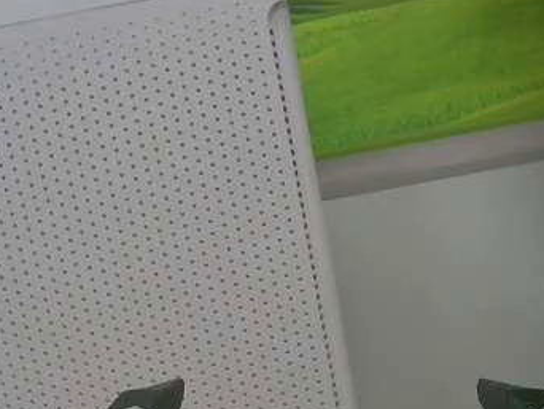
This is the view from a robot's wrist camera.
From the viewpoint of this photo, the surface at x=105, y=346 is 3 ft away.
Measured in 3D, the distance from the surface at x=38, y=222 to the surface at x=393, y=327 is 3 ft.
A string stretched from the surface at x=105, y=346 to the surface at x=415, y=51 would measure 3 ft.
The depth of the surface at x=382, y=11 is 4 ft.
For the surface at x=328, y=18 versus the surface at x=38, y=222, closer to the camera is the surface at x=38, y=222.
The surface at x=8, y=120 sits 3 ft from the camera.
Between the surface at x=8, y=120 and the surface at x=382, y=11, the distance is 3 ft.
